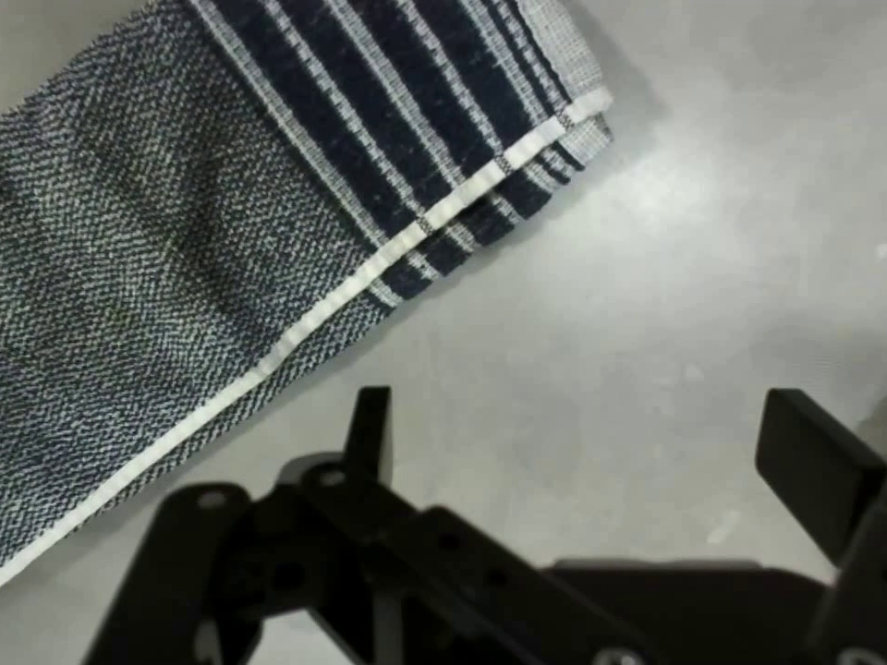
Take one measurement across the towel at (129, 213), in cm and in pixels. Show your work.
True span ≈ 14.6 cm
Edges: (40, 87), (265, 404)
Apparent span = √((265 − 40)² + (404 − 87)²) = 389 px
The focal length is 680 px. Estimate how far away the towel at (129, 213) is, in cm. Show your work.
Distance = focal length × true span ÷ apparent span = 680 × 14.6 ÷ 389 = 25.5 cm
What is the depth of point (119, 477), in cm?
29.8
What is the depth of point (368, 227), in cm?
26.2
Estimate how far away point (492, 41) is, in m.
0.238
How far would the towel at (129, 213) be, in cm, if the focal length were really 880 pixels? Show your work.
Distance = focal length × true span ÷ apparent span = 880 × 14.6 ÷ 389 = 33.0 cm
